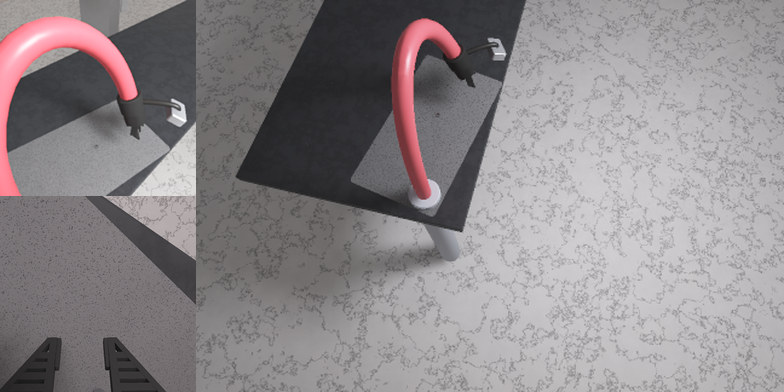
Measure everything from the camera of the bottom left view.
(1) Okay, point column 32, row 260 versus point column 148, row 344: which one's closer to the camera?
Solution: Point column 32, row 260, I think.
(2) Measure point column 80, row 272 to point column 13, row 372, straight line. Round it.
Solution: Estimated: 0.12 m.
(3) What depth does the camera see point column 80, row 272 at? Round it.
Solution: The depth is 0.18 m.
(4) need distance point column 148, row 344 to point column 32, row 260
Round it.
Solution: Around 0.14 m.
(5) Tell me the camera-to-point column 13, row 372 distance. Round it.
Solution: Somewhere near 0.21 m.
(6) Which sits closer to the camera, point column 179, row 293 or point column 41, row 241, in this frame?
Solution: point column 41, row 241
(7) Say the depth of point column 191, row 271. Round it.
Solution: Maybe 0.20 m.
